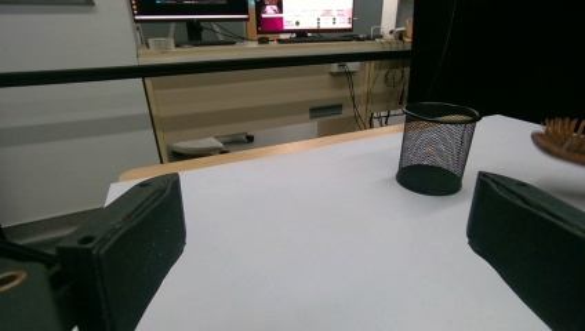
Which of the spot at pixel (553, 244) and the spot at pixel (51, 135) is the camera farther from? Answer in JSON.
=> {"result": "spot at pixel (51, 135)"}
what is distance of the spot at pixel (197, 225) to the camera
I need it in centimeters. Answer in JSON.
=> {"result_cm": 32.7}
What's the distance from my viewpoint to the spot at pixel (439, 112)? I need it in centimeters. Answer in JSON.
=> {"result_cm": 39.8}
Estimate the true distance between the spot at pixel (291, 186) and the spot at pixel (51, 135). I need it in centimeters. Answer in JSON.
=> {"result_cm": 128.2}
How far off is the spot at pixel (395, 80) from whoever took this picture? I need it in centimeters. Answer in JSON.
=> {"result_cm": 181.3}
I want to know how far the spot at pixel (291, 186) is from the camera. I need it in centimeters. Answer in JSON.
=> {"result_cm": 40.5}
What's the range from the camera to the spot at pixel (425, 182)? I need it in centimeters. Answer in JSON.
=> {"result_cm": 37.2}
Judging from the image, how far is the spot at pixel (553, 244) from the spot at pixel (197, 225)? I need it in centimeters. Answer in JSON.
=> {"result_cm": 31.2}
